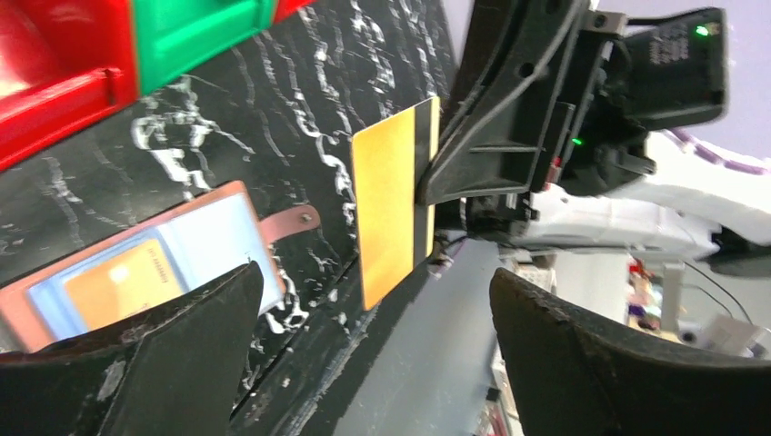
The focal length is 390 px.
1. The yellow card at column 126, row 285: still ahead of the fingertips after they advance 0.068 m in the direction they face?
No
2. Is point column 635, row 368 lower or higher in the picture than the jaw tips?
Lower
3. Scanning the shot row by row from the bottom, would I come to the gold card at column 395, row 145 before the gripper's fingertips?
No
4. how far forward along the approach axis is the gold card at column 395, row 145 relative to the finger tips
0.037 m
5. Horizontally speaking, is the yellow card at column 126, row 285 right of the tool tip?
No
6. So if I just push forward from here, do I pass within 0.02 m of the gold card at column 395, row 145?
No
